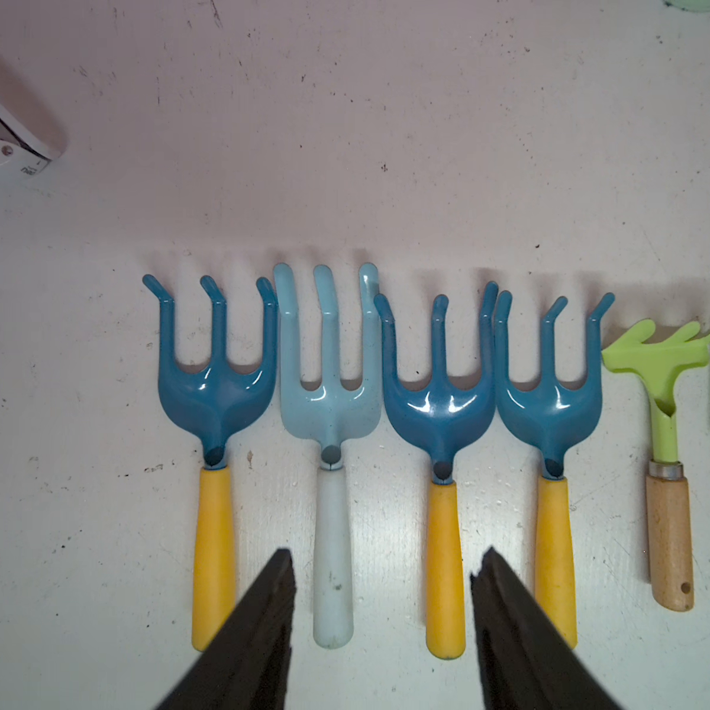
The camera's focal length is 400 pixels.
In the wrist camera image, what side-to-side and up-down translation aligns the tool tip with the white clip?
202 millimetres left; 79 millimetres up
How far in front of the end effector tip, along its axis, is the white clip?
about 179 millimetres
